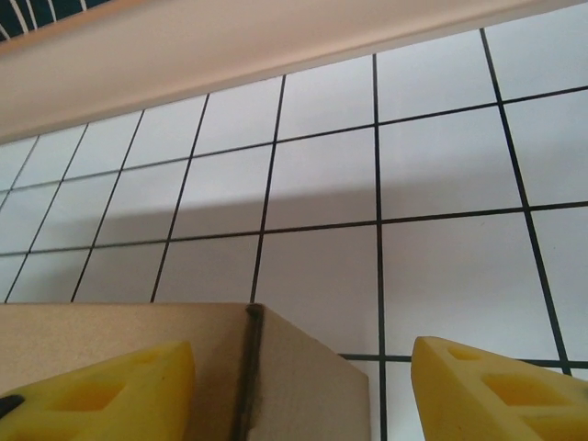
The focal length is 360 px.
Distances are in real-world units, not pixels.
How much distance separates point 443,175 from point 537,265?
9.1 cm

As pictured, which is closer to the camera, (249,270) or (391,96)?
(249,270)

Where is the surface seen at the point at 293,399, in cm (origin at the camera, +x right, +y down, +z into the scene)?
(0.0, 5.5, 11.4)

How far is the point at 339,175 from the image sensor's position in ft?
1.030

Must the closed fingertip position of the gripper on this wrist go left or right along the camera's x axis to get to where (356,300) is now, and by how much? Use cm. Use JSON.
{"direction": "right", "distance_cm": 4.3}

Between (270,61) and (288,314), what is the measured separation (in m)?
0.304

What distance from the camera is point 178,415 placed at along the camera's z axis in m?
0.084

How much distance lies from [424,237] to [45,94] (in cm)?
56.0

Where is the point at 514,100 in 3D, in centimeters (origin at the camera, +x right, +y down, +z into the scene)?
(17.7, -10.0, 28.9)

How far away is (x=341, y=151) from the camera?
0.326 metres

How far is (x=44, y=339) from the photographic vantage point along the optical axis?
122 millimetres

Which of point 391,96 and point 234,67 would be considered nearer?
point 391,96

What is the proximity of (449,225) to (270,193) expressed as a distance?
154 millimetres

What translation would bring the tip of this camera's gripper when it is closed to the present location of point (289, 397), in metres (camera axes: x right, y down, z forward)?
(-0.003, 0.019, 0.019)

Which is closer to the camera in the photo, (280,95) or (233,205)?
(233,205)

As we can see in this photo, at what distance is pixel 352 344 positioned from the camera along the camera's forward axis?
24.4 cm

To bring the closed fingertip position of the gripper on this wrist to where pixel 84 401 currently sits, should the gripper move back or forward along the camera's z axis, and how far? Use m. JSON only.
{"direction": "back", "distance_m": 0.021}

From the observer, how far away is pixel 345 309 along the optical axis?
0.843 feet

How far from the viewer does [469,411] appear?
0.210ft

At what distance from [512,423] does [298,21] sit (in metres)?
0.417

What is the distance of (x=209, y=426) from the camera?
8.8cm

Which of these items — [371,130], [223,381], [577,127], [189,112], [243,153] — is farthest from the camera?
[189,112]

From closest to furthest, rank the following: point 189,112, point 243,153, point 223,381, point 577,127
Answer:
point 223,381 < point 577,127 < point 243,153 < point 189,112

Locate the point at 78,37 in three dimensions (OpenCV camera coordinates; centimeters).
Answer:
(-26.0, -22.6, 43.4)

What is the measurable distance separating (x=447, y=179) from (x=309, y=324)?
152 mm

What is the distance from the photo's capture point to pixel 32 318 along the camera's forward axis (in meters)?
0.129

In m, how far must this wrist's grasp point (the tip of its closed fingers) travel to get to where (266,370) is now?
0.013
